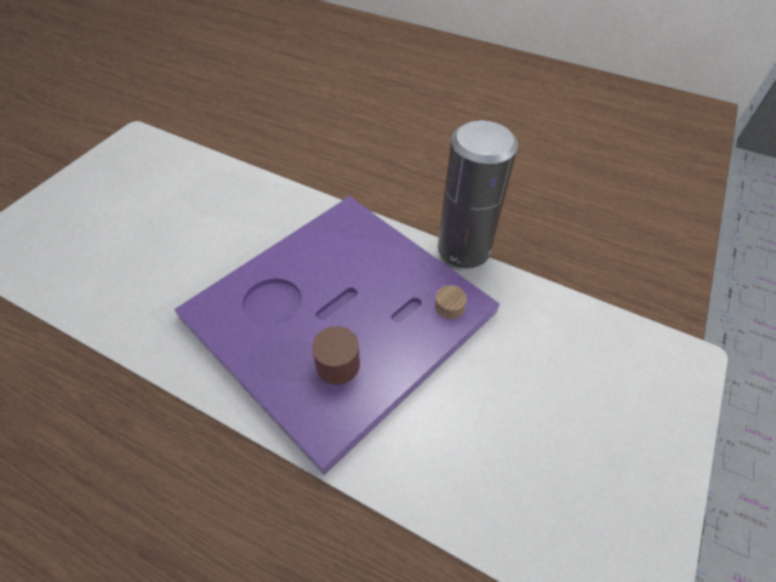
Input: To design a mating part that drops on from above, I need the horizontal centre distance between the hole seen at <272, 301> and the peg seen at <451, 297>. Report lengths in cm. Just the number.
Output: 15.7
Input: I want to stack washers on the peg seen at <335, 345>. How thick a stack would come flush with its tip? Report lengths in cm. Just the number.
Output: 3.0
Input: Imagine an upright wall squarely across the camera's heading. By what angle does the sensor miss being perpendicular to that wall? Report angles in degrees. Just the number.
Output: 38
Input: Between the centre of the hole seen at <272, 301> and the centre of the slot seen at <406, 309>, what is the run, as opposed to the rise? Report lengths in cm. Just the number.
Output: 11.9
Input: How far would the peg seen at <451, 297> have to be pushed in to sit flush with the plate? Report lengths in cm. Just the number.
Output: 1.4
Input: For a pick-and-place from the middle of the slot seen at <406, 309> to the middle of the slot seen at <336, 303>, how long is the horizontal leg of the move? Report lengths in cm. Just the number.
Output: 6.2
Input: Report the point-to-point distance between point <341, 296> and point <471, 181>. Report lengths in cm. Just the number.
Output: 15.3
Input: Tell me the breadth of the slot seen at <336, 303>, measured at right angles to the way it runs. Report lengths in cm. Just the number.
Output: 1.2
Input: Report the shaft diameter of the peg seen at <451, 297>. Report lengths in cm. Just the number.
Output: 2.7
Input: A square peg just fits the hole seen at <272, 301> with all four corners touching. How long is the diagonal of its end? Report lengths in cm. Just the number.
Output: 5.2
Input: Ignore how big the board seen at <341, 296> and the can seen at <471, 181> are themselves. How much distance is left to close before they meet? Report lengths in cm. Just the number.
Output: 0.9
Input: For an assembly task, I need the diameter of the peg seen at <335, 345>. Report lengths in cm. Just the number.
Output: 3.6
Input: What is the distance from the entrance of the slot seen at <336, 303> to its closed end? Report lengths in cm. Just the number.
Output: 0.7
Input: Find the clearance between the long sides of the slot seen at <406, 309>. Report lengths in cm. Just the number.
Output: 1.1
